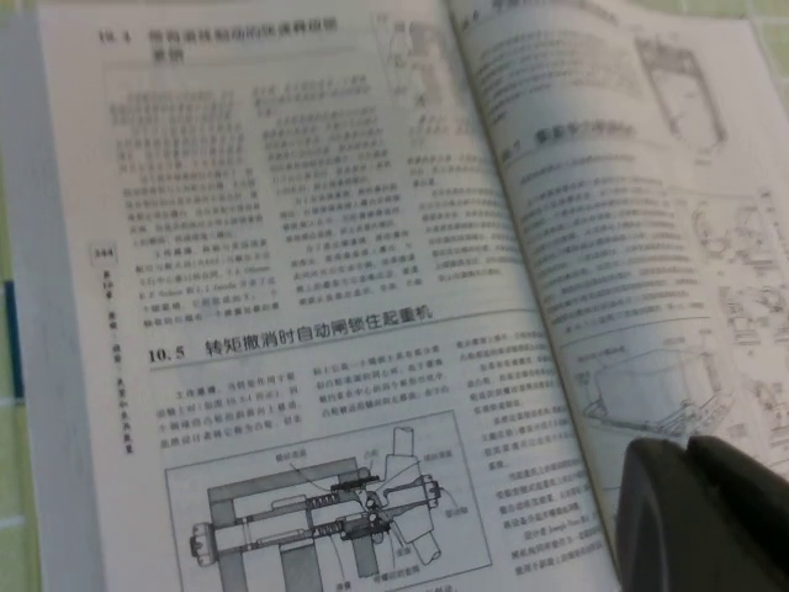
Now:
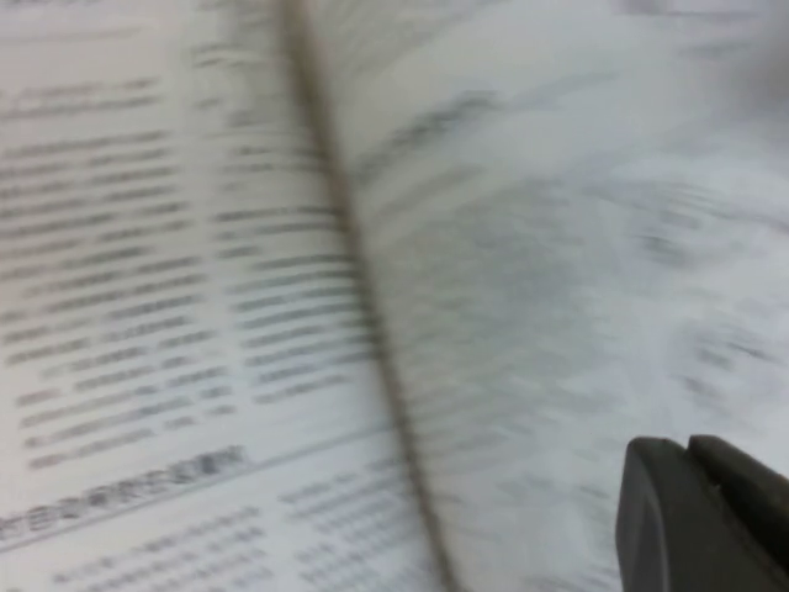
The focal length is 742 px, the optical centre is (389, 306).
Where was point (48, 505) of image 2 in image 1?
[309, 326]
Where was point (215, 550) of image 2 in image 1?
[411, 368]
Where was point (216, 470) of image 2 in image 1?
[412, 319]
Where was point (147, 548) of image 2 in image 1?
[369, 361]
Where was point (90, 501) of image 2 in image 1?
[335, 328]
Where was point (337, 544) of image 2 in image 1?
[493, 379]
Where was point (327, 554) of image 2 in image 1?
[486, 384]
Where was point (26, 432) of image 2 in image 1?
[297, 282]
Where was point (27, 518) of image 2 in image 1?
[297, 332]
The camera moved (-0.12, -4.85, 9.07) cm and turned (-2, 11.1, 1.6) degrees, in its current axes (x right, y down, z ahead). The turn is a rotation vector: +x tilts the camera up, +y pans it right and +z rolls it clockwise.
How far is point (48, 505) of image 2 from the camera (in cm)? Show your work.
In image 1: (309, 326)
Lens distortion: small
Without the rotation = (309, 326) rotated by (2, -11.1, -1.6) degrees = (159, 305)
Shift in y = 305 - 505 = -200 px
Pixels from centre = 305 - 306 = -1 px
Depth = (focal length * move down - pixels from centre * move ahead) / shift = (742 * (-4.85) - (-1) * 9.07) / (-200) = (-3598.7 - (-9.07)) / (-200) = -3589.63 / (-200) = 17.9 cm
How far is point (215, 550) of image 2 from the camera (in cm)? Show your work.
In image 1: (411, 368)
Lens distortion: small
Without the rotation = (411, 368) rotated by (2, -11.1, -1.6) degrees = (268, 344)
Shift in y = 344 - 550 = -206 px
Pixels from centre = 344 - 306 = 38 px
Depth = (focal length * move down - pixels from centre * move ahead) / shift = (742 * (-4.85) - 38 * 9.07) / (-206) = (-3598.7 - 344.66) / (-206) = -3943.36 / (-206) = 19.1 cm
